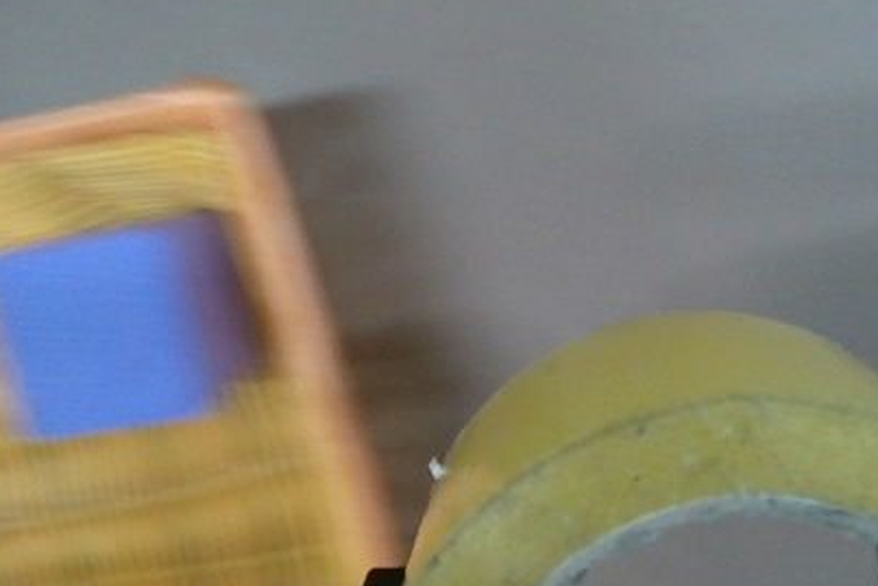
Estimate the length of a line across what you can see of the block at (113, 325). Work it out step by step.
Actual span ~ 6.0 cm
Edges: (93, 233), (135, 424)
Apparent span = sqrt((135 - 93)**2 + (424 - 233)**2) = 196 px
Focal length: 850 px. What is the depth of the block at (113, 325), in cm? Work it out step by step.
Distance = focal length * actual span / apparent span = 850 * 6.0 / 196 = 26.0 cm
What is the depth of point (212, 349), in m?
0.27
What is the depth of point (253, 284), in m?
0.29
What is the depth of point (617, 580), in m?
0.34
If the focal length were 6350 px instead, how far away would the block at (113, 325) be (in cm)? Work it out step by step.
Distance = focal length * actual span / apparent span = 6350 * 6.0 / 196 = 194.4 cm
